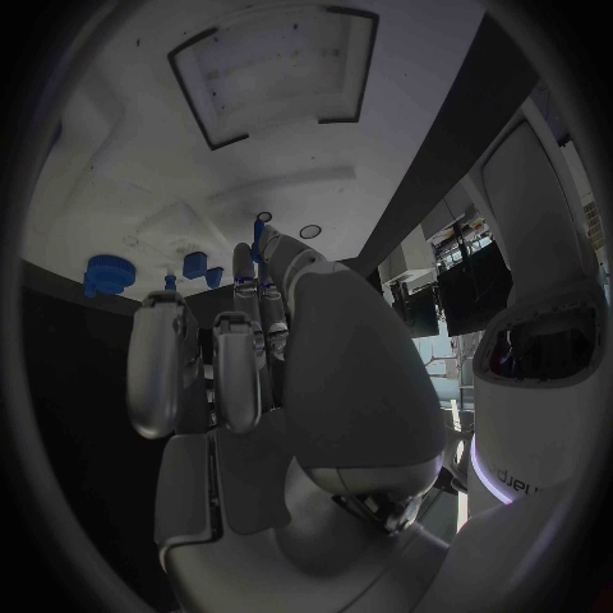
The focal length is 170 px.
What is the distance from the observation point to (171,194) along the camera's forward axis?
0.280 feet

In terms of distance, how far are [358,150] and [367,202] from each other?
0.197 feet

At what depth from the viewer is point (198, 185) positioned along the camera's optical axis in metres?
0.089

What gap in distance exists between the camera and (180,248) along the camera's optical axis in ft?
0.442

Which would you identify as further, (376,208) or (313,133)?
(376,208)

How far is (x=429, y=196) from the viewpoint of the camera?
0.481ft

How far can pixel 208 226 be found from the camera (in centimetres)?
12.5

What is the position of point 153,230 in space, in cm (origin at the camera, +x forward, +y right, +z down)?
(10.3, -12.1, -4.9)

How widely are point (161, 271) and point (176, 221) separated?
0.093m

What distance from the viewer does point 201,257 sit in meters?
0.149

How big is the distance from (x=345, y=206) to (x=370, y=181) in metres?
0.029

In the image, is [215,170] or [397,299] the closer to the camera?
[215,170]

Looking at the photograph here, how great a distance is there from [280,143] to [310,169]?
2.7cm

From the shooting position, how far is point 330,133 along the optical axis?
0.258 ft

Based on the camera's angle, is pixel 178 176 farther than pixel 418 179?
No

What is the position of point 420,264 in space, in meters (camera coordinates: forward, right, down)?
(1.391, 1.128, -0.313)

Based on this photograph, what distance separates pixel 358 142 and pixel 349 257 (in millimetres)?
187

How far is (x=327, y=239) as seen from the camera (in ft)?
0.628

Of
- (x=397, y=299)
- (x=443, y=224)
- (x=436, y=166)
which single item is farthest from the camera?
(x=397, y=299)

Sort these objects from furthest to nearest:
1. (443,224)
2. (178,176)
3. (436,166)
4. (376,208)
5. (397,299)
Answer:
(397,299) → (443,224) → (376,208) → (436,166) → (178,176)

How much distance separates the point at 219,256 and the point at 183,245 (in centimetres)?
4.1

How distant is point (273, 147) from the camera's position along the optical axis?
3.22 inches

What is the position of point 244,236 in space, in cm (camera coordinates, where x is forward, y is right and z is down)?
(15.1, -5.4, -5.2)
